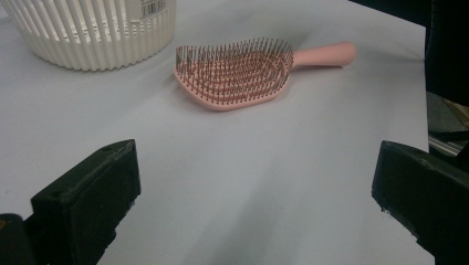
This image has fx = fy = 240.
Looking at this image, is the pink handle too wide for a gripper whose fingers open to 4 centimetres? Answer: nope
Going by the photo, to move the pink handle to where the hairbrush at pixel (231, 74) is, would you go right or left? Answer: left
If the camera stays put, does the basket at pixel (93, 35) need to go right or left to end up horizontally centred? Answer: right
